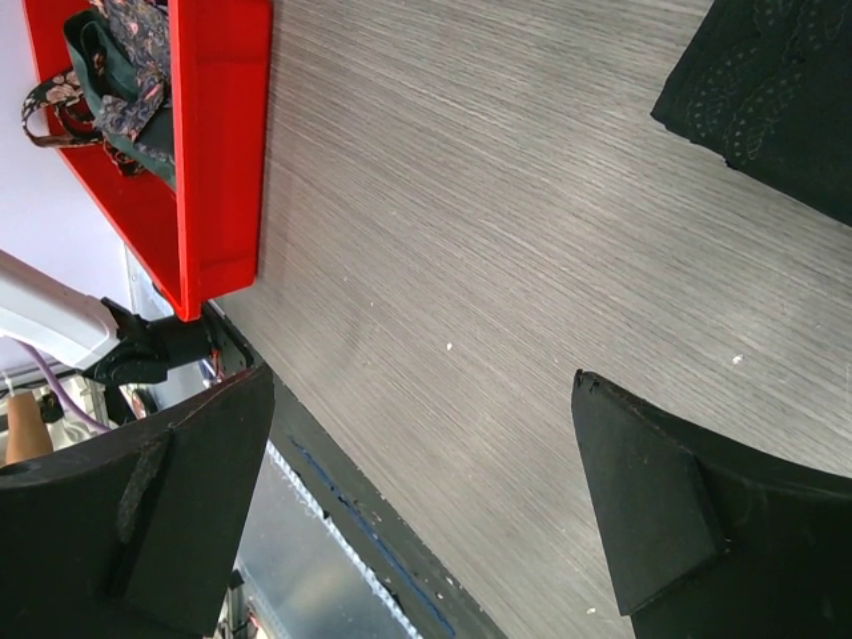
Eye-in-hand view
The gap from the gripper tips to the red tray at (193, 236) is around 13.7 in.
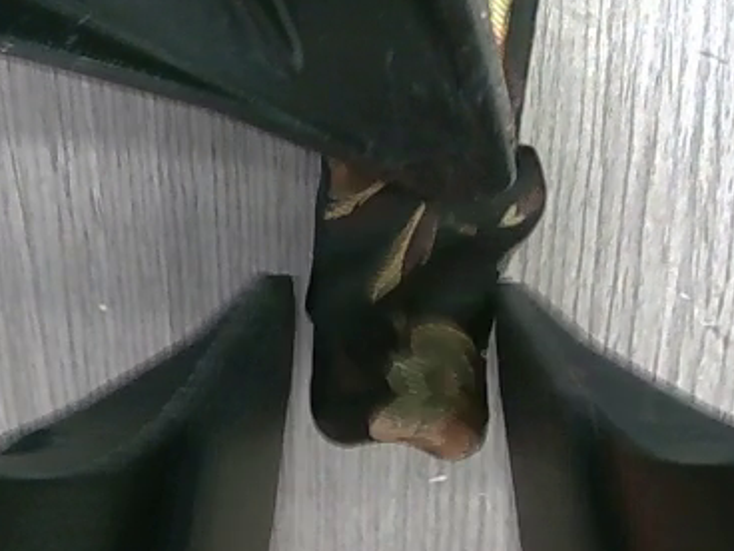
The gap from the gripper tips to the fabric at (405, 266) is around 1.0 in.
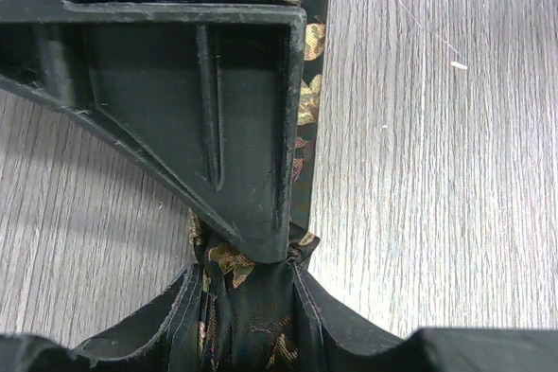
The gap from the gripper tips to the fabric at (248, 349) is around 1.5 in.
